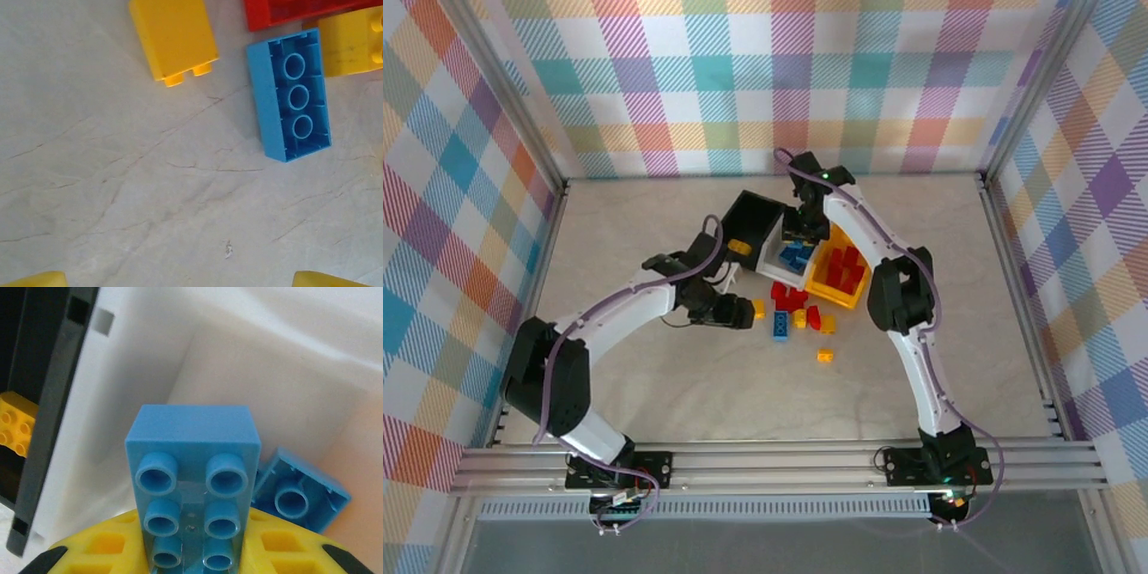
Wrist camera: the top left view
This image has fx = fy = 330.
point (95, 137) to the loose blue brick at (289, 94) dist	101 millimetres
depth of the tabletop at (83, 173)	161 millimetres
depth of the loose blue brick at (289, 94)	170 millimetres
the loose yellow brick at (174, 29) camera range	152 millimetres
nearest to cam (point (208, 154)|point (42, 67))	point (42, 67)
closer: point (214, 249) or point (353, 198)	point (214, 249)
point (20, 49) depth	144 millimetres
